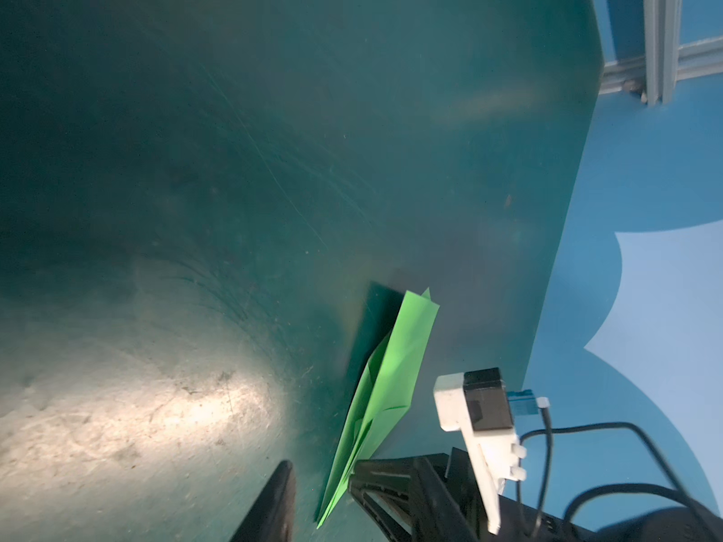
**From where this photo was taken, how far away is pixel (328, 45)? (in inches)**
~6.7 inches

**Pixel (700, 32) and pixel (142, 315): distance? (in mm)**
~754 millimetres

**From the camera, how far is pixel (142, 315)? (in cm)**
~13.2 centimetres

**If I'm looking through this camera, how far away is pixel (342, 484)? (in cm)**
~26.1 centimetres

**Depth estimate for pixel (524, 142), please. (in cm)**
~38.6 centimetres

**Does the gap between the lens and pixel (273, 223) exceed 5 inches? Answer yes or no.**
yes

